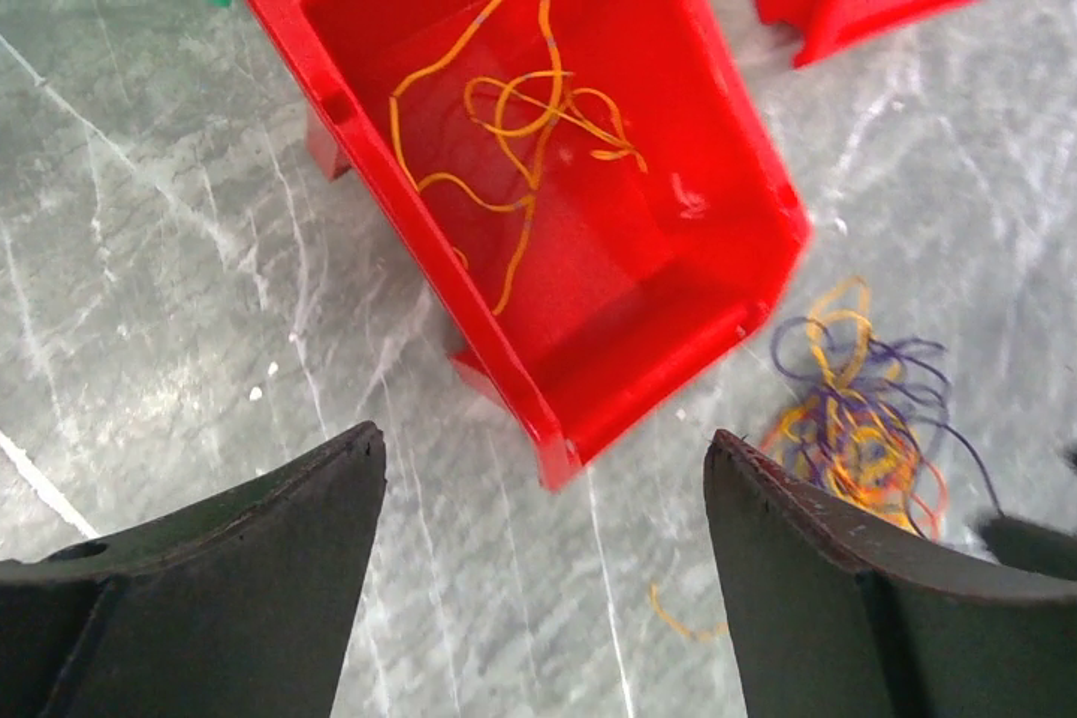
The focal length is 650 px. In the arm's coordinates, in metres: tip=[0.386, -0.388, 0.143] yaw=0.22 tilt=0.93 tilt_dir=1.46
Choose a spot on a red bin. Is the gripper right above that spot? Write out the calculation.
Red bin: at (667, 240)
Where the gripper would land: (438, 397)
Error right in the picture ≈ 0.098 m
Error up in the picture ≈ 0.068 m
Picture right, in the arm's axes = (cos(yaw), sin(yaw)) = (cos(0.22), sin(0.22)) = (0.976, 0.218)
Picture up, in the arm's axes = (-sin(yaw), cos(yaw)) = (-0.218, 0.976)
Move = error right · picture right + error up · picture up = 0.098 · (0.976, 0.218) + 0.068 · (-0.218, 0.976) = (0.081, 0.088) m
New position = tip + move = (0.386, -0.388) + (0.081, 0.088) = (0.467, -0.300) m
Length of the move = √(0.081² + 0.088²) = 0.120 m
Lined up (within 0.02 m)? 0.120 ≥ 0.02, so no
